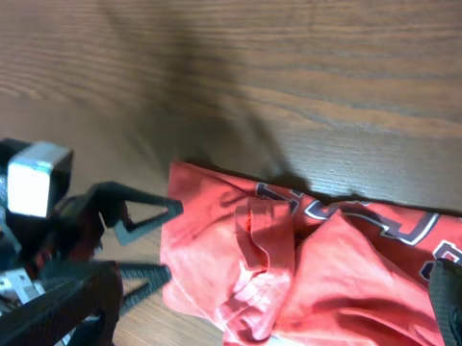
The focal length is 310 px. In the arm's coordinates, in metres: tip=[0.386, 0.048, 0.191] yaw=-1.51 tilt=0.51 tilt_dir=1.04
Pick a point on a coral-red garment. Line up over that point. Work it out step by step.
Coral-red garment: pixel (296, 269)
Where the gripper would land: (370, 179)
Gap right in the image ≈ -0.056 m
Gap up in the image ≈ -0.083 m
Image right, in the arm's axes = (cos(yaw), sin(yaw)) = (cos(-1.51), sin(-1.51)) = (0.061, -0.998)
Image up, in the arm's axes = (-sin(yaw), cos(yaw)) = (0.998, 0.061)
Move = gap right · image right + gap up · image up = -0.056 · (0.061, -0.998) + (-0.083) · (0.998, 0.061) = (-0.086, 0.051) m
New position = tip + move = (0.386, 0.048) + (-0.086, 0.051) = (0.300, 0.099) m
Distance to move = √((-0.086)² + 0.051²) = 0.100 m
Already lined up (within 0.02 m)? 0.100 ≥ 0.02, so no
